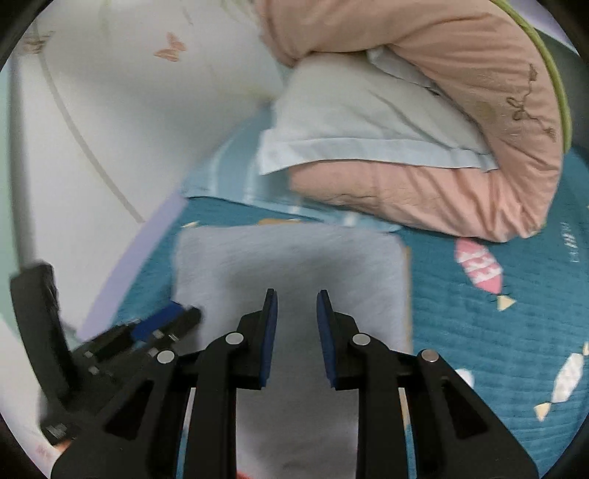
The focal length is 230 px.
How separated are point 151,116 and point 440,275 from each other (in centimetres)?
63.1

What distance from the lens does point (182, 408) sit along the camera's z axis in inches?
2.05

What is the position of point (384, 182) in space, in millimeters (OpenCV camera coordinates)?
(120, -77, 279)

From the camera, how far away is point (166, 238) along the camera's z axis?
453 millimetres

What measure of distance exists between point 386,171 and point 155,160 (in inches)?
18.83

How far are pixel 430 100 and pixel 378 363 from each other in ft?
1.003

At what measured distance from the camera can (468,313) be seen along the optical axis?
21.7cm

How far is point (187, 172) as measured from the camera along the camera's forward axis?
1.669 ft

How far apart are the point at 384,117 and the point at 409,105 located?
0.135 ft

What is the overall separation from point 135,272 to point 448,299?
58.5cm

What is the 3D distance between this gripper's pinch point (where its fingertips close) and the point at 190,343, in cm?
10.4

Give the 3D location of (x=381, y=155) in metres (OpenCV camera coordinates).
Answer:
(0.113, -0.110, 0.264)

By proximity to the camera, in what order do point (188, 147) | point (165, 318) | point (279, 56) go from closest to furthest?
1. point (165, 318)
2. point (279, 56)
3. point (188, 147)

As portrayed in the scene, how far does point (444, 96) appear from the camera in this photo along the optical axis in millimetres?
203

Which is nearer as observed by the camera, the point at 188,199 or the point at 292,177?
the point at 292,177

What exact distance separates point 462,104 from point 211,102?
1.915ft

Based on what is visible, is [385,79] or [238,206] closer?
[385,79]

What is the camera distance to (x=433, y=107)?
0.214 metres

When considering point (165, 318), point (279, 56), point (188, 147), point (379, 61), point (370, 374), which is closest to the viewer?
point (370, 374)

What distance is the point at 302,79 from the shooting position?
0.278m

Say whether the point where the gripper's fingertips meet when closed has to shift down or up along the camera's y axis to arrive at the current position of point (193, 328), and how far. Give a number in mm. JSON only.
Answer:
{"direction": "down", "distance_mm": 35}

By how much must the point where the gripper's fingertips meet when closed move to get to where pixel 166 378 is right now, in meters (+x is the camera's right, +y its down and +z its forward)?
(-0.042, 0.008, -0.075)

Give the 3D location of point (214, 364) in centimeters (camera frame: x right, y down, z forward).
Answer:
(-2.7, 4.1, 6.3)

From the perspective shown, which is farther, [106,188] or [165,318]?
[106,188]

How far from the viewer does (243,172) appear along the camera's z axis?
0.438 meters

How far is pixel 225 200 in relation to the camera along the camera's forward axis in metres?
0.480

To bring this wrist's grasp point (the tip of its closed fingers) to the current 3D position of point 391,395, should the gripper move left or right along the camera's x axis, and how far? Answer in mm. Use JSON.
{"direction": "right", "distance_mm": 27}
